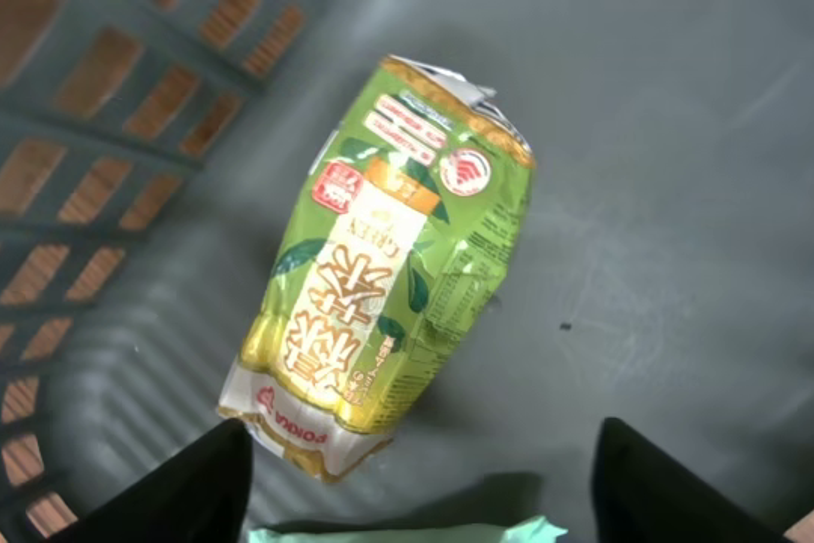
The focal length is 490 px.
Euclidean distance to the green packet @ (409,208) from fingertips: 7.6 cm
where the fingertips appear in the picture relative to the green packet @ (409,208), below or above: below
